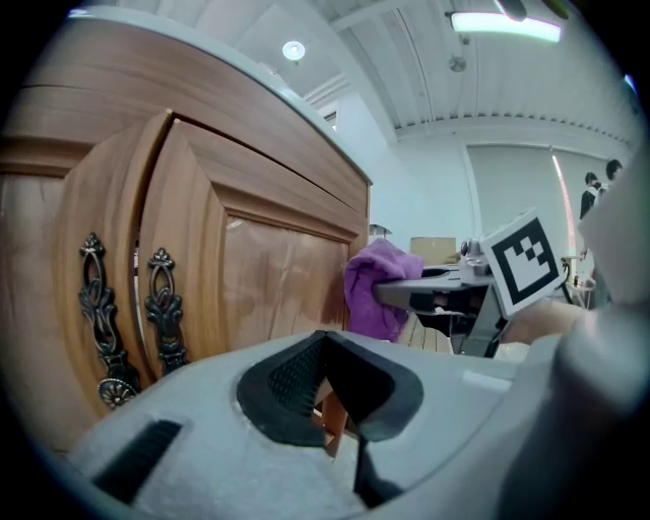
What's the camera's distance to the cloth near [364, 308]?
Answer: Maybe 18.7 cm.
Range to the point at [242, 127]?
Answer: Close to 8.8 cm.
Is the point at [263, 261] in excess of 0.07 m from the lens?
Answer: yep
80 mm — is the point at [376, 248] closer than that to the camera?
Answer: nope
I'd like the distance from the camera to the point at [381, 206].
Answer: 236.4 cm or so.
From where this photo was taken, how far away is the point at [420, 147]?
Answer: Roughly 195.7 cm from the viewpoint.
